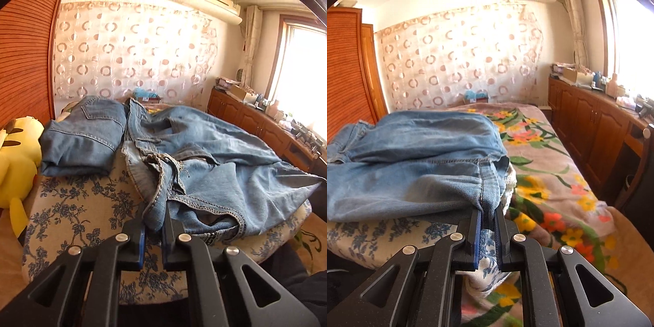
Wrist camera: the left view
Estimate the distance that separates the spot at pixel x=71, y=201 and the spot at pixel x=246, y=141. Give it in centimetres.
54.5
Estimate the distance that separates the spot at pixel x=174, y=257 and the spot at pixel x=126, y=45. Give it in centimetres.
214.9
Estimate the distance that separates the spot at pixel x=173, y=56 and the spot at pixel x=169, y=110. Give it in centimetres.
182.0
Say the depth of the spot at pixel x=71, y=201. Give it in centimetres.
20.2
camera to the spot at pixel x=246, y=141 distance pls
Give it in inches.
19.4
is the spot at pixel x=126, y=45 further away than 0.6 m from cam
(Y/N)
Y.
